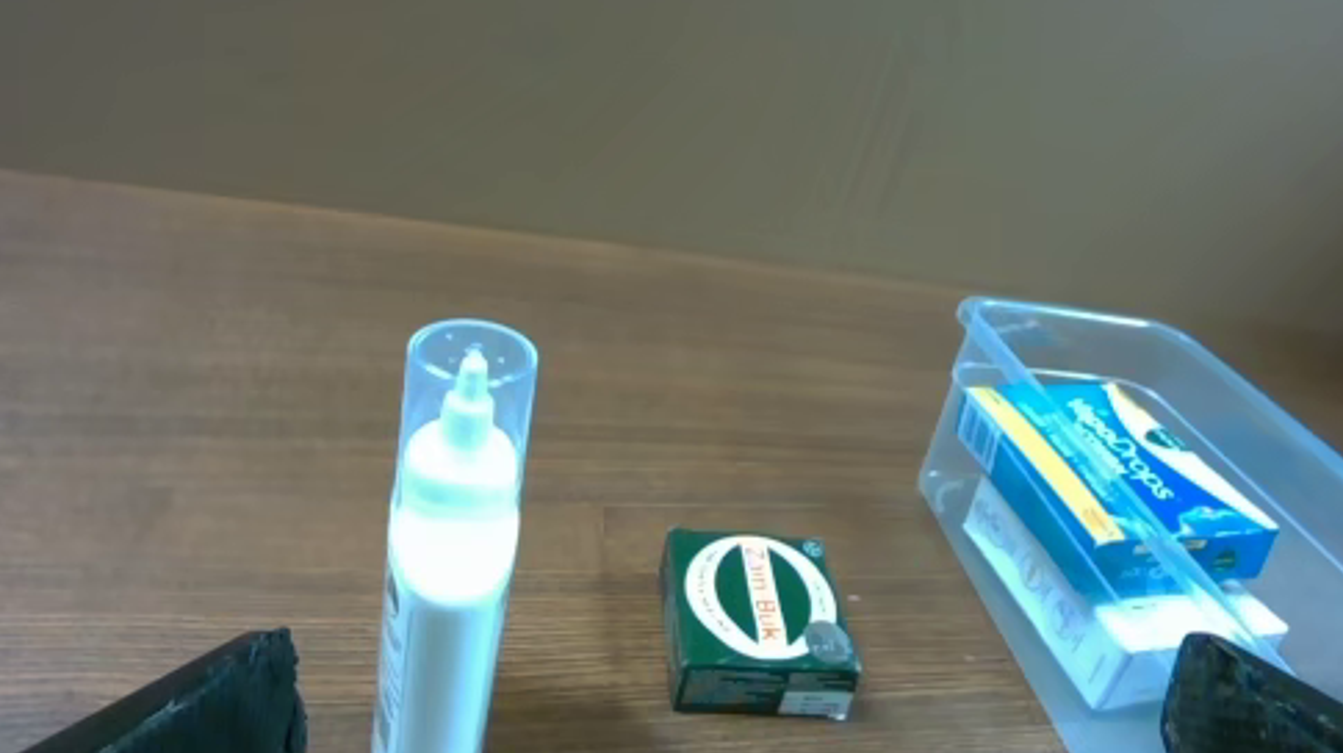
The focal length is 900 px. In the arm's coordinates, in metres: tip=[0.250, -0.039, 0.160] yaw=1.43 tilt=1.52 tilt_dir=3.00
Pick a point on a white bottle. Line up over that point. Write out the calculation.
White bottle: at (455, 491)
Spot straight below the gripper: below the picture
Gap right in the picture ≈ -0.055 m
Gap up in the picture ≈ 0.096 m
Picture right, in the arm's axes = (cos(yaw), sin(yaw)) = (cos(1.43), sin(1.43)) = (0.140, 0.990)
Picture up, in the arm's axes = (-sin(yaw), cos(yaw)) = (-0.990, 0.140)
Move = gap right × picture right + gap up × picture up = -0.055 × (0.140, 0.990) + 0.096 × (-0.990, 0.140) = (-0.103, -0.041) m
Target = tip + move = (0.250, -0.039) + (-0.103, -0.041) = (0.147, -0.080) m
Length of the move = √((-0.103)² + (-0.041)²) = 0.111 m
Lined up before the move (within 0.02 m)? 0.111 ≥ 0.02, so no
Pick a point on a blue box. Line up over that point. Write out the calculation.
Blue box: at (1059, 441)
Spot straight below the gripper: below the picture
Gap right in the picture ≈ 0.152 m
Gap up in the picture ≈ 0.241 m
Picture right, in the arm's axes = (cos(yaw), sin(yaw)) = (cos(1.43), sin(1.43)) = (0.140, 0.990)
Picture up, in the arm's axes = (-sin(yaw), cos(yaw)) = (-0.990, 0.140)
Move = gap right × picture right + gap up × picture up = 0.152 × (0.140, 0.990) + 0.241 × (-0.990, 0.140) = (-0.217, 0.184) m
Target = tip + move = (0.250, -0.039) + (-0.217, 0.184) = (0.033, 0.145) m
Length of the move = √((-0.217)² + 0.184²) = 0.285 m
Lined up before the move (within 0.02 m)? 0.285 ≥ 0.02, so no
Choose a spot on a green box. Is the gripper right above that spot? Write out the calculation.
Green box: at (765, 660)
Spot straight below the gripper: below the picture
Gap right in the picture ≈ 0.036 m
Gap up in the picture ≈ 0.147 m
Picture right, in the arm's axes = (cos(yaw), sin(yaw)) = (cos(1.43), sin(1.43)) = (0.140, 0.990)
Picture up, in the arm's axes = (-sin(yaw), cos(yaw)) = (-0.990, 0.140)
Move = gap right × picture right + gap up × picture up = 0.036 × (0.140, 0.990) + 0.147 × (-0.990, 0.140) = (-0.140, 0.056) m
Target = tip + move = (0.250, -0.039) + (-0.140, 0.056) = (0.110, 0.017) m
Length of the move = √((-0.140)² + 0.056²) = 0.151 m
Lined up (within 0.02 m)? 0.151 ≥ 0.02, so no
